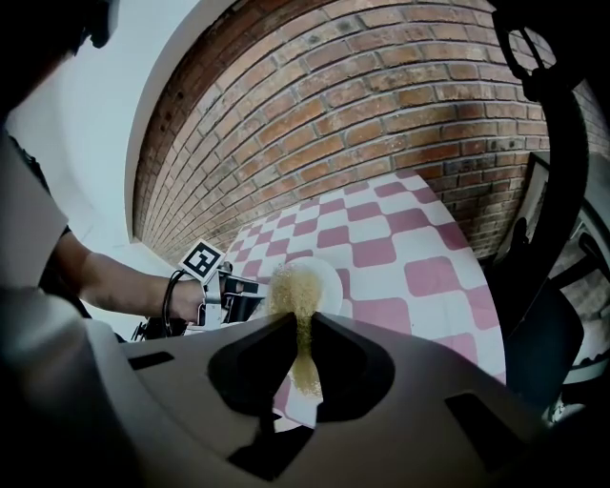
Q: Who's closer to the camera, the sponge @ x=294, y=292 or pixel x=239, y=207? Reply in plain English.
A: Of the two, the sponge @ x=294, y=292 and pixel x=239, y=207, the one nearest the camera is the sponge @ x=294, y=292.
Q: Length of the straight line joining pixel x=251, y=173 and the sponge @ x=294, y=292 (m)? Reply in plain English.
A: The distance of pixel x=251, y=173 from the sponge @ x=294, y=292 is about 0.543 metres.
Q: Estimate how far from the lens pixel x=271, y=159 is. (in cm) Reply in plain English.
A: The distance from the camera to pixel x=271, y=159 is 45.7 centimetres.
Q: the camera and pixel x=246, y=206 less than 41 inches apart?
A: Yes
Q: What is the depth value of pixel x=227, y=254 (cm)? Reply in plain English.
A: From the lens, pixel x=227, y=254 is about 62.3 centimetres away.
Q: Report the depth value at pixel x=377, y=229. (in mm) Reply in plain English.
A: Measured from the camera, pixel x=377, y=229 is 300 millimetres away.
